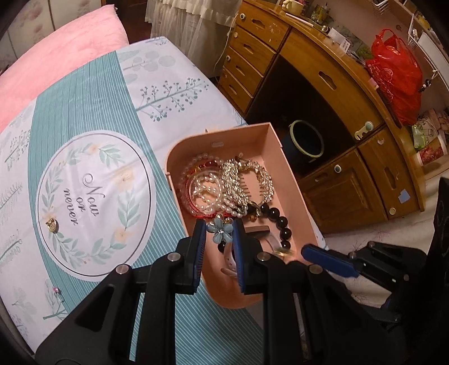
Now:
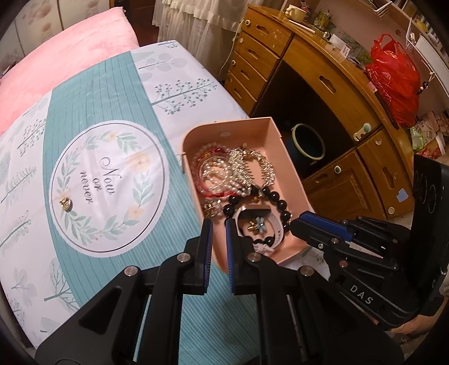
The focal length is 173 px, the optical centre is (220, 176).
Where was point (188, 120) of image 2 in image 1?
[176, 127]
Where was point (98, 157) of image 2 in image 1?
[80, 173]
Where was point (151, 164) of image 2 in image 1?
[136, 180]
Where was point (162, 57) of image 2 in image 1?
[149, 55]
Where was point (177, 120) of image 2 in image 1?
[164, 128]
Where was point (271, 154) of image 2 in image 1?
[270, 164]
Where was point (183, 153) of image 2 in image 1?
[167, 172]
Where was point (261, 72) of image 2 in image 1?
[257, 68]
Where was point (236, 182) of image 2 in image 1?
[231, 201]
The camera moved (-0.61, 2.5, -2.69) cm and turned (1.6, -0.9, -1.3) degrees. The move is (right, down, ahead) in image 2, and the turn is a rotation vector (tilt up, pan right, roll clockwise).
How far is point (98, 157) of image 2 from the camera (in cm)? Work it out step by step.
Same point in image 1: (80, 173)
Lens distortion: too large to triangulate
Depth by eye ≈ 20.6 cm
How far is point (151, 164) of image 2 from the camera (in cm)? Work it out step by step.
Same point in image 1: (136, 180)
Lens distortion: too large to triangulate
Depth by eye ≈ 21.9 cm
